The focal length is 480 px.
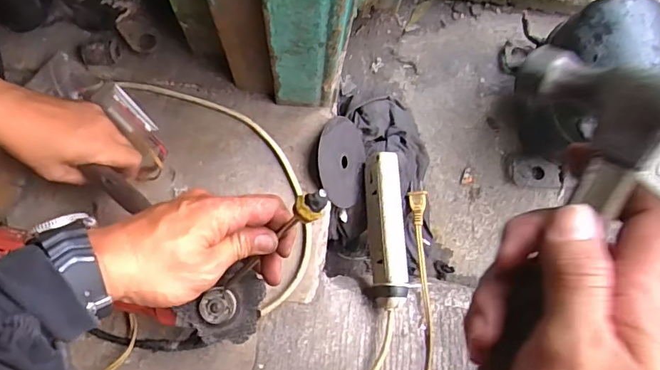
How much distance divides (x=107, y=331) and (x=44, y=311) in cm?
24.7

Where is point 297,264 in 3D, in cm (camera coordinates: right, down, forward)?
(-3.5, 8.5, 51.7)

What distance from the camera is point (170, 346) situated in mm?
488

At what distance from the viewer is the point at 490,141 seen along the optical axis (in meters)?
0.67

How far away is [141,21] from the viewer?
1.683ft

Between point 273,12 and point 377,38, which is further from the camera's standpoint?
point 377,38

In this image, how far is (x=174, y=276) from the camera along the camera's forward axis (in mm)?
312

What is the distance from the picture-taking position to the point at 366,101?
0.62m

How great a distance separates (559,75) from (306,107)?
0.35m

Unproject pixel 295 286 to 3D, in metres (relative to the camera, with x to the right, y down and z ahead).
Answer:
(-0.037, 0.107, 0.511)

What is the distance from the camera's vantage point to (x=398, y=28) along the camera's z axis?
0.68 m

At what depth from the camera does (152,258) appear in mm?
303

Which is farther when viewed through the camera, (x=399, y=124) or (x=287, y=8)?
(x=399, y=124)

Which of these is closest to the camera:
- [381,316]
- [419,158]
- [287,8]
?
[287,8]

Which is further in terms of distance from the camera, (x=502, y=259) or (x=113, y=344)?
(x=113, y=344)

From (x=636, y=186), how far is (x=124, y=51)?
1.633 ft

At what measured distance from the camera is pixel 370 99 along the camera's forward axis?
24.32 inches

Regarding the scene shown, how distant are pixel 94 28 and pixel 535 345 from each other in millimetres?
517

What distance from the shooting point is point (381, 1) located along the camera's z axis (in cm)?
61.0

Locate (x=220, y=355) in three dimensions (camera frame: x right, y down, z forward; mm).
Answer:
(-113, 176, 499)

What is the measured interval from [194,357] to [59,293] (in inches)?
9.90

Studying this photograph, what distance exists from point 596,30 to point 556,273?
417mm

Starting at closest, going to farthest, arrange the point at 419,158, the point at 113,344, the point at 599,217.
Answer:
the point at 599,217 < the point at 113,344 < the point at 419,158
